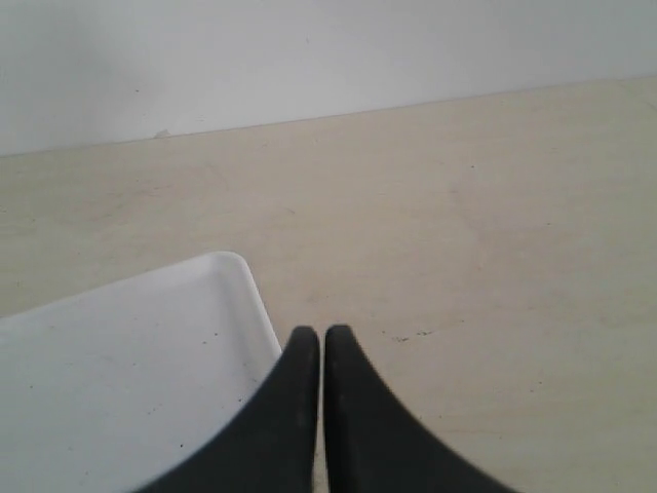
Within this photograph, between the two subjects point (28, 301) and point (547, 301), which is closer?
point (547, 301)

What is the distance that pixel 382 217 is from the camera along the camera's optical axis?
1.550 feet

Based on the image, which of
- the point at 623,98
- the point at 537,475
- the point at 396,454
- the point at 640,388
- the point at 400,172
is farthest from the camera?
the point at 623,98

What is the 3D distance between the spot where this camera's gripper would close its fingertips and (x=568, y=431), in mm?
224

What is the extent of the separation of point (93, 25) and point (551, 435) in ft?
2.004

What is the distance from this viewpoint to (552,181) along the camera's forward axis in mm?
488

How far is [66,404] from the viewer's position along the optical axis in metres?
0.339

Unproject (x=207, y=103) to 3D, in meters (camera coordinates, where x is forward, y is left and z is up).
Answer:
(0.661, 0.155, 0.158)

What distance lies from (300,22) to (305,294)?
1.164 ft

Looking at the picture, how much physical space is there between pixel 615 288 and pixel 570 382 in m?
0.098

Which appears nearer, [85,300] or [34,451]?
[34,451]

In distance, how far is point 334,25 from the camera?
0.602 m

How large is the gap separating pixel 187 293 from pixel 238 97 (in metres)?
0.328

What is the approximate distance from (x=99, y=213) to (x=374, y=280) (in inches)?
12.67

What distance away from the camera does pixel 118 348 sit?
0.375 meters

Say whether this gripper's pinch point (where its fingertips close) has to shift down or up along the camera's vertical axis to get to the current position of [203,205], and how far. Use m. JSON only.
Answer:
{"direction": "up", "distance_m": 0.052}

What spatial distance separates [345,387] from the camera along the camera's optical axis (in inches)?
3.46

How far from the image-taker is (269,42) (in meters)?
0.613

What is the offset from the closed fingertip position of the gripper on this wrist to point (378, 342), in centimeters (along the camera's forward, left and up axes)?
(22.9, -3.6, -4.9)

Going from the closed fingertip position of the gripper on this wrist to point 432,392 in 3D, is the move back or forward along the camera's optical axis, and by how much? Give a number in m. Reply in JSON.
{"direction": "forward", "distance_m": 0.191}

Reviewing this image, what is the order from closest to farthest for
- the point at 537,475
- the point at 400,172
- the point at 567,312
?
the point at 537,475 < the point at 567,312 < the point at 400,172

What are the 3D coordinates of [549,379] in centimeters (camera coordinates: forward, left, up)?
(30.9, -13.5, -9.4)

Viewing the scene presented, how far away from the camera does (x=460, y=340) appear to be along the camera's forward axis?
0.342m

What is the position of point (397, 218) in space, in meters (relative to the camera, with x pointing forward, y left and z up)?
(0.468, -0.066, 0.006)

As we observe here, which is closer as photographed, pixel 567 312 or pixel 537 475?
pixel 537 475

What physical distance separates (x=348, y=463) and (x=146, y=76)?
64.8 cm

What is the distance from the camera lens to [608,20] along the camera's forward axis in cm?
61.3
